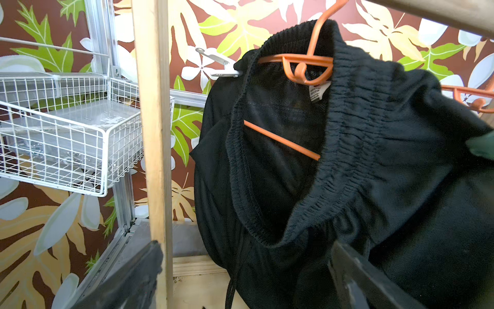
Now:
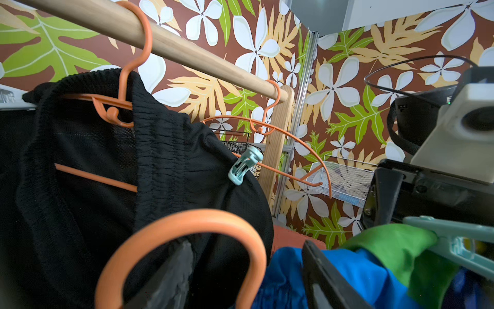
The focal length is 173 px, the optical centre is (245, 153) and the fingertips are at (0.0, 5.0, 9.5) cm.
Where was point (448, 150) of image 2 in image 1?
out of view
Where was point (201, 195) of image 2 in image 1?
[396, 172]
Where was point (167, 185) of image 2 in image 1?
[354, 149]
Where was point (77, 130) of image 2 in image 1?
[261, 96]
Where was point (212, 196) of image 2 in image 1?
[416, 178]
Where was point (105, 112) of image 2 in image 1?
[292, 71]
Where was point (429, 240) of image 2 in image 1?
out of view
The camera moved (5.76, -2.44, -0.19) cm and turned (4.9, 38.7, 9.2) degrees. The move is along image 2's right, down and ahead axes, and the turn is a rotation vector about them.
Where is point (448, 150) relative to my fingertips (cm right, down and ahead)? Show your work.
Match in image 1: out of view, so can't triangulate
Estimated depth ≈ 14.5 cm
Right of the camera = (x - centre x) · depth / focal length = (448 - 245) · 14.5 / 173 = 17.0 cm
Down from the camera = (y - centre y) · depth / focal length = (150 - 153) · 14.5 / 173 = -0.3 cm
Offset = (right, down, depth) - fingertips = (17.0, -0.3, 14.5) - (0.0, 5.0, 9.5) = (17.0, -5.3, 5.0) cm
Between the fingers? no
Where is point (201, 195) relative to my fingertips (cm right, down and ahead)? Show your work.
Match in image 1: (396, 172)
Lens distortion: small
Corrected for the turn = (396, 172) rotated by (-4.9, -38.7, -9.2) degrees = (255, 171)
Disparity in x = 255 - 201 = 54 px
Pixels from centre = 255 - 245 = 10 px
Depth = (focal length · move right - pixels from centre · move ahead) / disparity = (173 · 5.76 - 10 · (-0.19)) / 54 = (996.48 - (-1.9)) / 54 = 998.38 / 54 = 18.5 cm
Right of the camera ≈ -4.7 cm
Down from the camera ≈ 4.3 cm
Offset = (right, down, depth) - fingertips = (-4.7, 4.3, 18.5) - (0.0, 5.0, 9.5) = (-4.7, -0.7, 9.0) cm
Between the fingers? no
